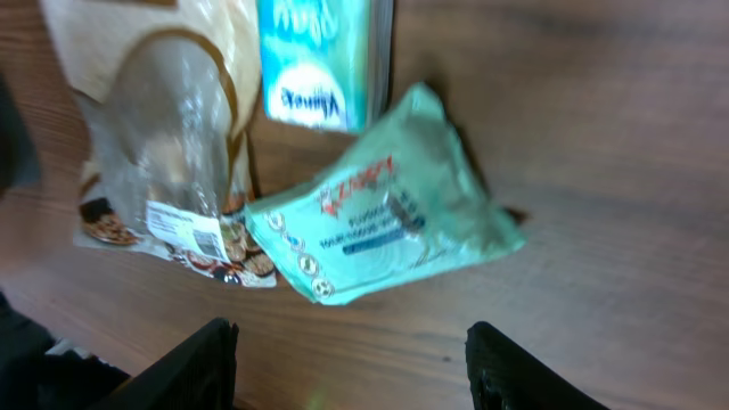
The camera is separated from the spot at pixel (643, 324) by 15.8 cm.
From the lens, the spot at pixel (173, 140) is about 19.7 cm away.
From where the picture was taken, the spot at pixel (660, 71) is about 12.0 cm away.
